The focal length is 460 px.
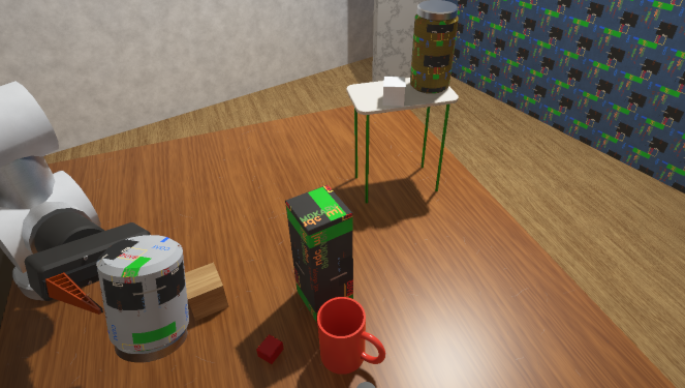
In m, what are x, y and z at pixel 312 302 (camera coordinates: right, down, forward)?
(-0.046, 0.170, 0.730)

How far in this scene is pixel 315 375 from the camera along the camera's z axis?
0.683 meters

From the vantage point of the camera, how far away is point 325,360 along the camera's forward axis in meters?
0.678

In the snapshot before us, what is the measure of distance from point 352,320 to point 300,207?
19.3cm

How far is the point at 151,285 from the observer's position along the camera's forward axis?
1.510 feet

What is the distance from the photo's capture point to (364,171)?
1.057m

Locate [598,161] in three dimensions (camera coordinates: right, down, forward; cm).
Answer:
(142.7, -17.9, 250.9)

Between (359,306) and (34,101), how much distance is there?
50.8cm

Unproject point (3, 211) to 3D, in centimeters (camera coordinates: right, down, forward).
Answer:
(-43.9, 2.2, 60.9)

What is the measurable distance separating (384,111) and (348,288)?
0.319 m

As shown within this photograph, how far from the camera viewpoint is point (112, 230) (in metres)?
0.599

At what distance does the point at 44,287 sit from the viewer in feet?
1.687

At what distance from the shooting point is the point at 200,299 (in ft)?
2.423

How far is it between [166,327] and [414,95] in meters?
0.589

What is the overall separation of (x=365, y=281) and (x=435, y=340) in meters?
0.158

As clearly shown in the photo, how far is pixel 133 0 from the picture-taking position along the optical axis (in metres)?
2.489

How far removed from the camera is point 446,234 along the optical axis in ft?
2.939
